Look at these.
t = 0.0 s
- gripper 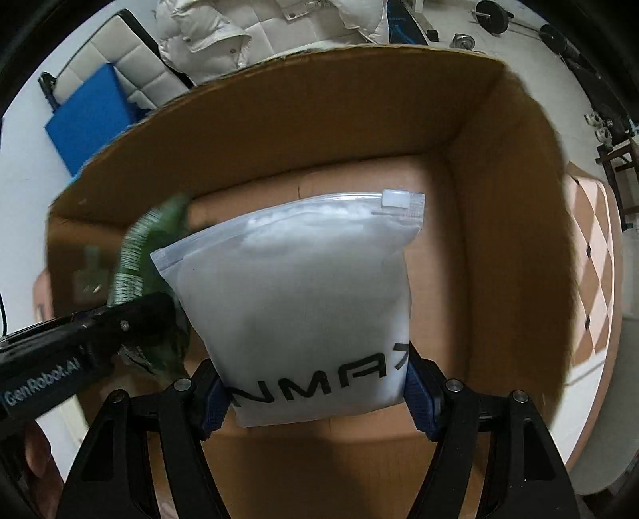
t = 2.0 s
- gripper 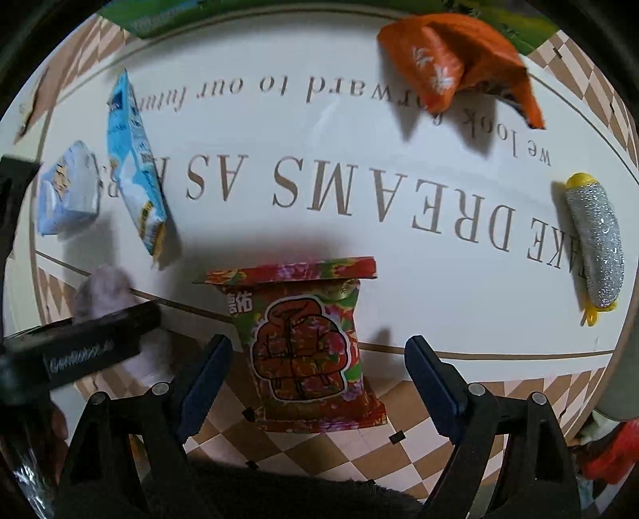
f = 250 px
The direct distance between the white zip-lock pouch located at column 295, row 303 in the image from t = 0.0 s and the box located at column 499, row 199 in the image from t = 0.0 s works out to 5 in.
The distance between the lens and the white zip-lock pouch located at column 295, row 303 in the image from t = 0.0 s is 3 in.
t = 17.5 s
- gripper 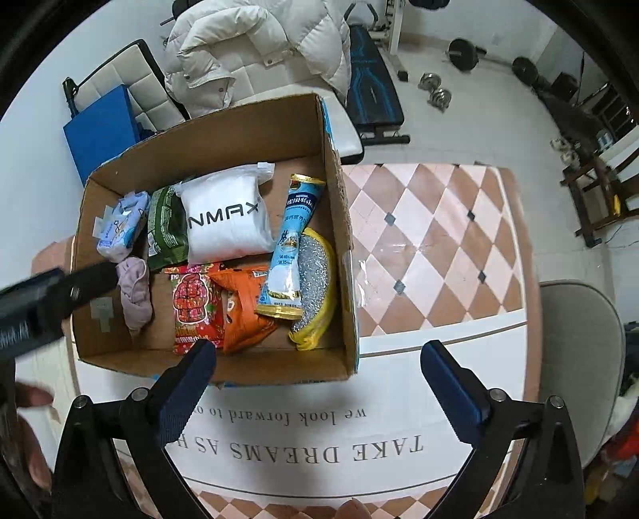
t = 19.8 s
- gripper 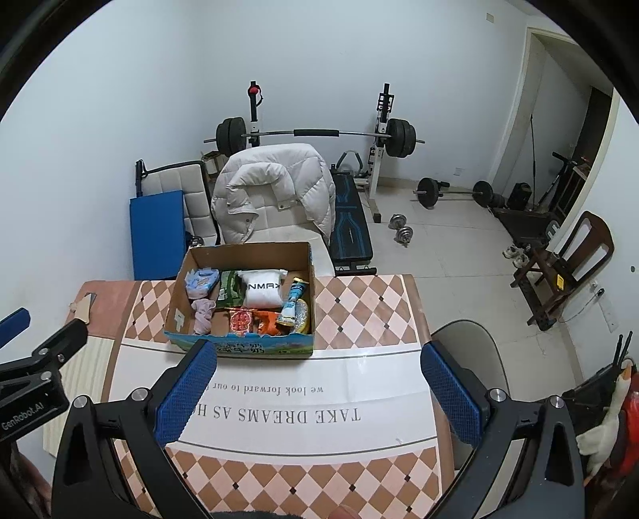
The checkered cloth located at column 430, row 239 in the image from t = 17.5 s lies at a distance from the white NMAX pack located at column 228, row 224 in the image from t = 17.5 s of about 9 in.
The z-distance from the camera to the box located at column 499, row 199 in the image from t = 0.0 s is 4 in.
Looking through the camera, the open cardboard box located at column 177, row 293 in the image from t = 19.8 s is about 21 in away.
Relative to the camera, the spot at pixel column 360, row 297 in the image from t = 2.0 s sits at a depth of 5 in.
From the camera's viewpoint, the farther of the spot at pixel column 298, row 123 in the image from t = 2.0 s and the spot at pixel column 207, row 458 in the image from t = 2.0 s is the spot at pixel column 207, row 458 in the image from t = 2.0 s.
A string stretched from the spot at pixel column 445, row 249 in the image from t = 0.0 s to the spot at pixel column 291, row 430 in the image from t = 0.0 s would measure 7 in.
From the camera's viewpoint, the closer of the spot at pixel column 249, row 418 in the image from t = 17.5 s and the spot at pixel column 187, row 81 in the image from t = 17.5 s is the spot at pixel column 249, row 418 in the image from t = 17.5 s.
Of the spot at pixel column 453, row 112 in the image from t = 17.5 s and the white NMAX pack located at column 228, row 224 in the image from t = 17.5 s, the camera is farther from the spot at pixel column 453, row 112 in the image from t = 17.5 s.
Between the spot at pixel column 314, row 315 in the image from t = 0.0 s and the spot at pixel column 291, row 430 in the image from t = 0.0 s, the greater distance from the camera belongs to the spot at pixel column 291, row 430 in the image from t = 0.0 s.
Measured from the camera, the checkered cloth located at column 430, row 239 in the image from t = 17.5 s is 11 in away.
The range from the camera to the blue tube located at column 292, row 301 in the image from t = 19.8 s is 23 in.
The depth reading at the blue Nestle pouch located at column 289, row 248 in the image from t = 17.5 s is 9 in.
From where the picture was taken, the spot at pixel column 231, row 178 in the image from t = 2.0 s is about 5 in away.
